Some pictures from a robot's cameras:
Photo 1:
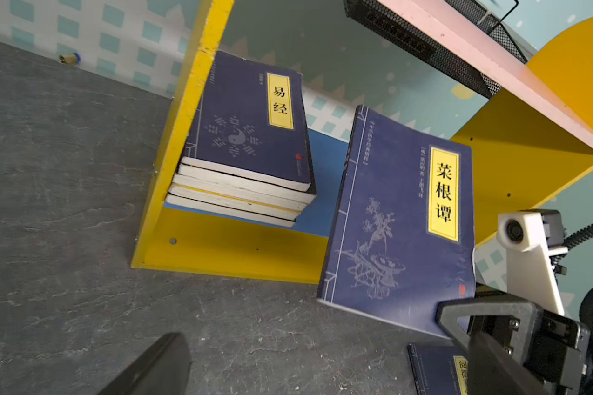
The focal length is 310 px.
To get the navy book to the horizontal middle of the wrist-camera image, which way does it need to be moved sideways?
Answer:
Left.
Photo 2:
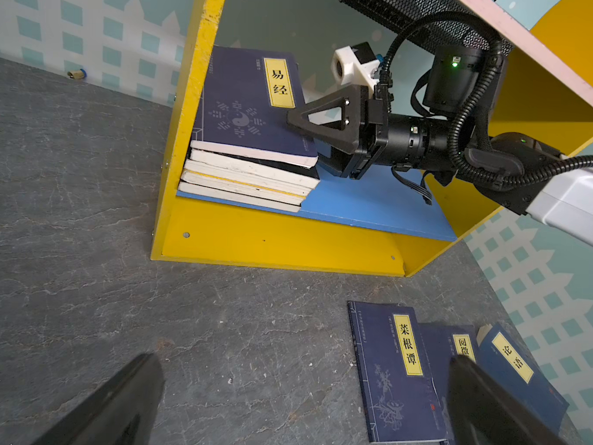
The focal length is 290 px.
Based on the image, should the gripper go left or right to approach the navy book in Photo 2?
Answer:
Right.
